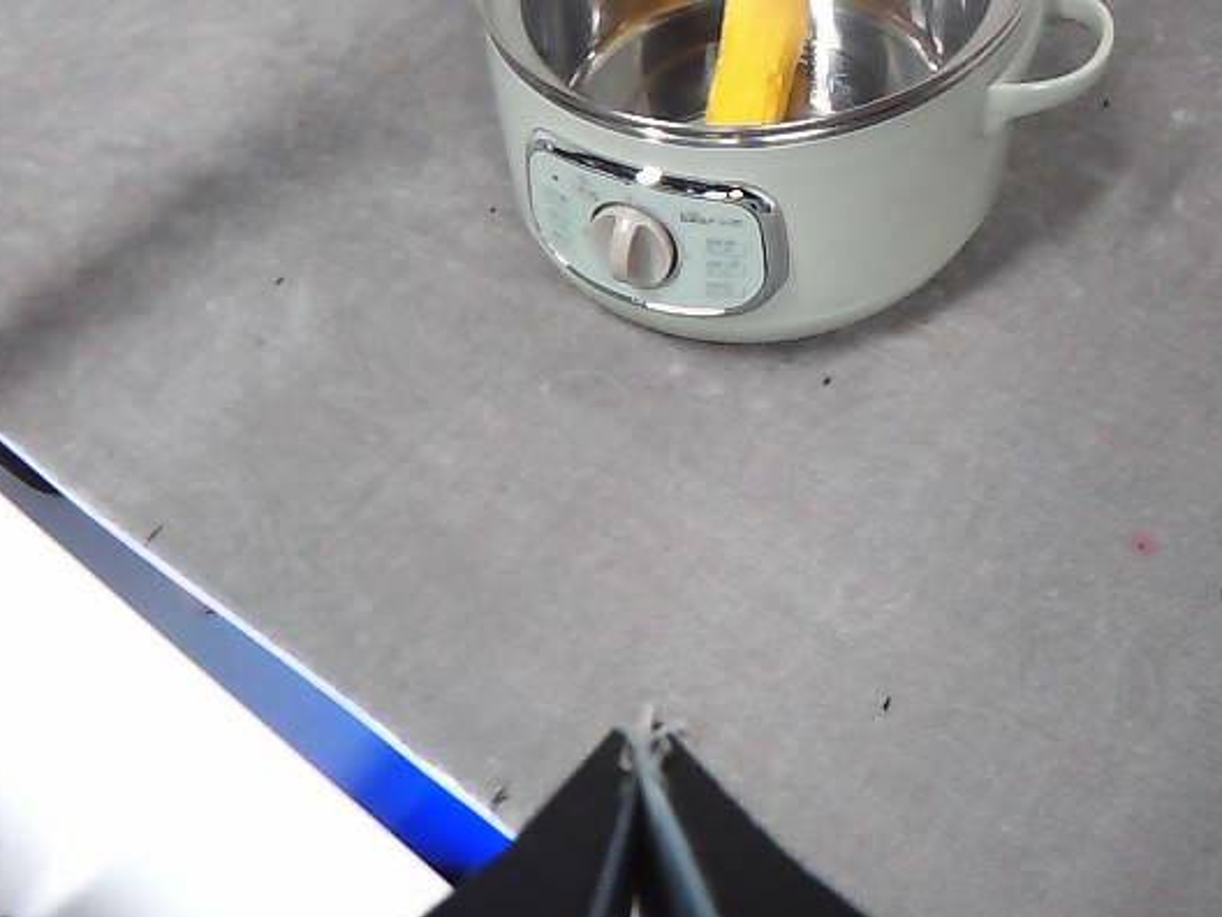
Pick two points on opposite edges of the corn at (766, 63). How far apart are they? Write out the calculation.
Physical size ~ 4.0 cm
Edges: (717, 54), (797, 69)
Apparent size = sqrt((797 - 717)**2 + (69 - 54)**2) = 81 px
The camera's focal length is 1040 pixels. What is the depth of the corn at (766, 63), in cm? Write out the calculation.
Depth = focal length * physical size / apparent size = 1040 * 4.0 / 81 = 51.4 cm
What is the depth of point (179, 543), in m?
0.49
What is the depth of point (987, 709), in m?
0.42
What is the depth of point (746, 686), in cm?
43.4
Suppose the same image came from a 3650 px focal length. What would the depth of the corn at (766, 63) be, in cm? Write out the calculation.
Depth = focal length * physical size / apparent size = 3650 * 4.0 / 81 = 180.2 cm
